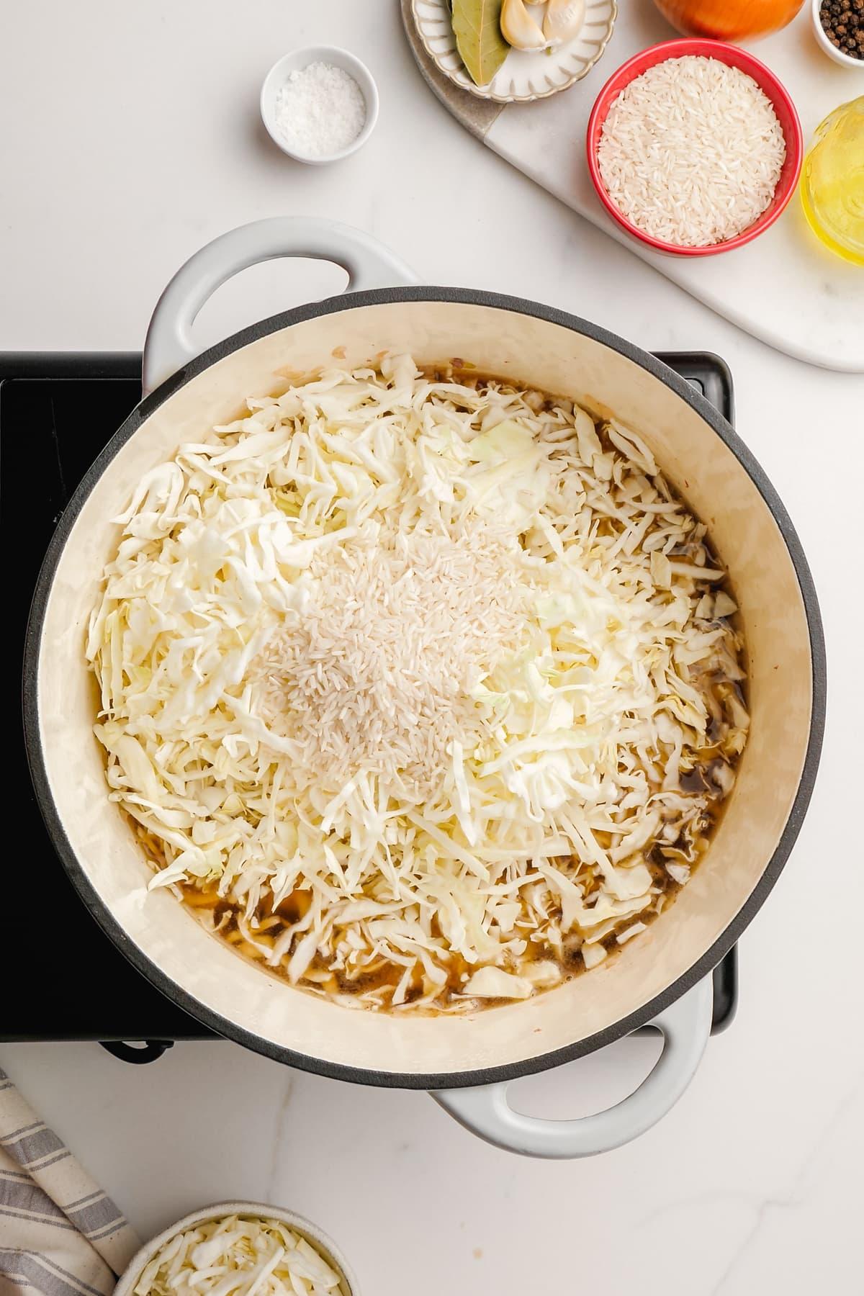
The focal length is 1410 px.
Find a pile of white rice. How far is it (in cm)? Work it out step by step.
Pixel: (692, 152)
Edges: (679, 245), (705, 58)
Span in pixels = sqrt((705 - 679)**2 + (245 - 58)**2) = 189 px
True span ~ 8.0 cm
Depth = focal length * true span / span in pixels = 1410 * 8.0 / 189 = 59.7 cm
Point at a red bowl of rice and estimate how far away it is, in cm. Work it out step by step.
Pixel: (731, 61)
Edges: (617, 71), (783, 209)
Span in pixels = sqrt((783 - 617)**2 + (209 - 71)**2) = 216 px
True span ~ 9.1 cm
Depth = focal length * true span / span in pixels = 1410 * 9.1 / 216 = 59.4 cm
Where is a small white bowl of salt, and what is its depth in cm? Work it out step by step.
Pixel: (319, 104)
Edges: (304, 161), (333, 45)
Span in pixels = sqrt((333 - 304)**2 + (161 - 45)**2) = 120 px
True span ~ 5.1 cm
Depth = focal length * true span / span in pixels = 1410 * 5.1 / 120 = 59.9 cm
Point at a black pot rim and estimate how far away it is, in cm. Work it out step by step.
Pixel: (411, 1076)
Edges: (314, 1069), (534, 304)
Span in pixels = sqrt((534 - 314)**2 + (1069 - 304)**2) = 796 px
True span ~ 27.6 cm
Depth = focal length * true span / span in pixels = 1410 * 27.6 / 796 = 48.9 cm
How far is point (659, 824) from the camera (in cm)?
53.4
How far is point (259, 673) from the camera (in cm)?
51.6
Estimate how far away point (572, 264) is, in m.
0.62
